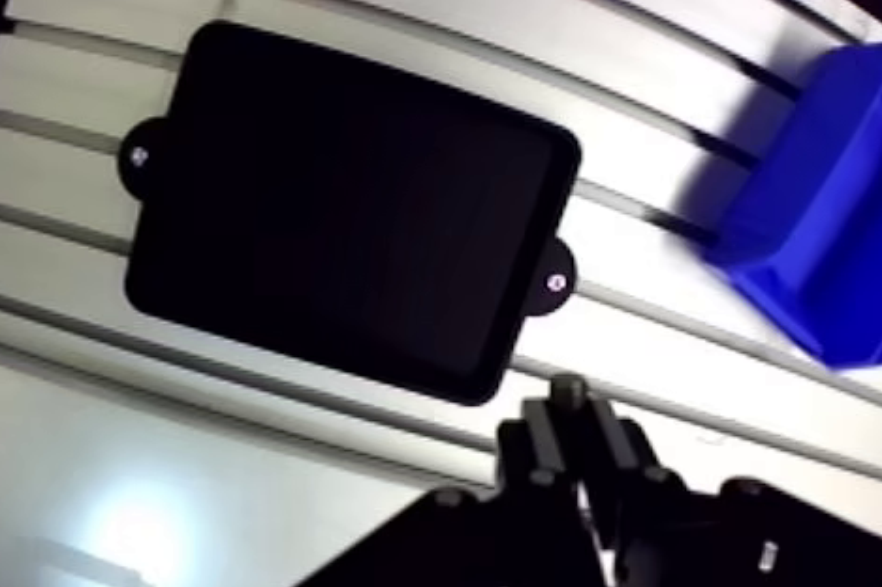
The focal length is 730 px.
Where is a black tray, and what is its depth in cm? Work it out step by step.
Location: (343, 209)
Edges: (292, 355), (377, 63)
Apparent span = √((377 - 292)² + (355 - 63)²) = 304 px
Physical span ≈ 15.0 cm
Distance from the camera = focal length × physical span / apparent span = 730 × 15.0 / 304 = 36.0 cm
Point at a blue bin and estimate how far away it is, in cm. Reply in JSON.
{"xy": [858, 200], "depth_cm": 38.0}
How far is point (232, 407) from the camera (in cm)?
38.1
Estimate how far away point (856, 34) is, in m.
0.350
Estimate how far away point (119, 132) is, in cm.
33.1
